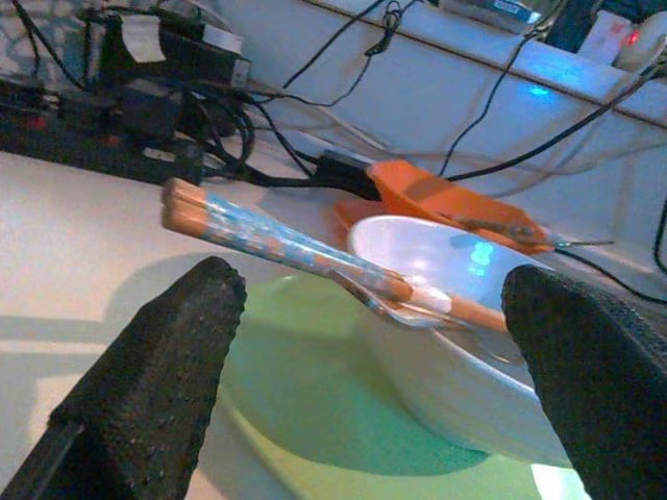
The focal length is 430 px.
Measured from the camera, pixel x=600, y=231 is 20.6 in away.
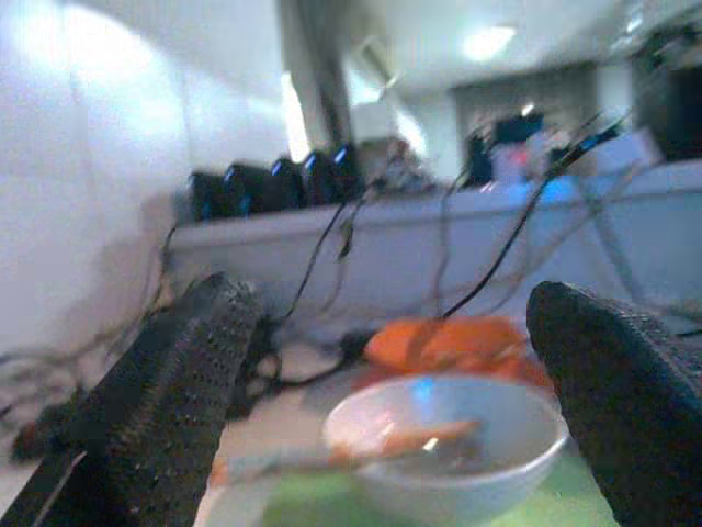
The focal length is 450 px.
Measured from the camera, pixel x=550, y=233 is 23.3 in away.
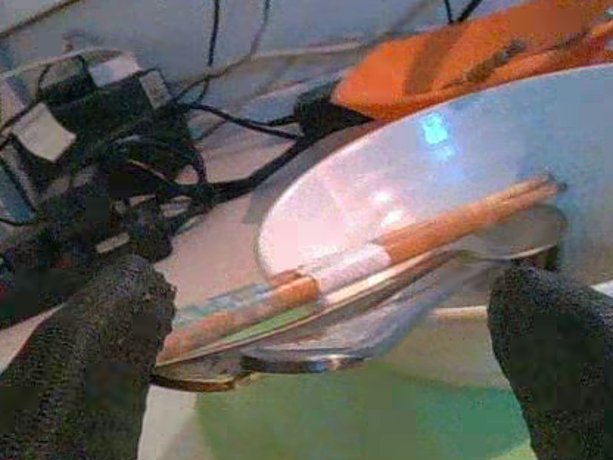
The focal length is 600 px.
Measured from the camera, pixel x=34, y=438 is 2.4 in away.
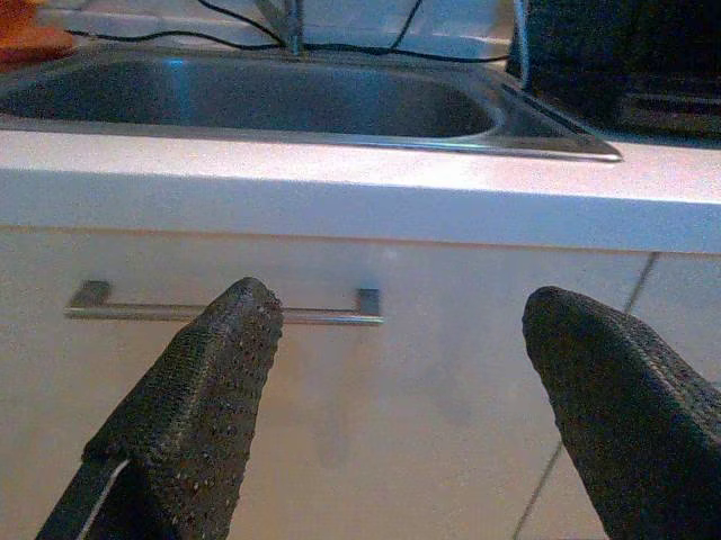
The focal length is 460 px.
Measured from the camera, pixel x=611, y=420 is 2.8 in away.
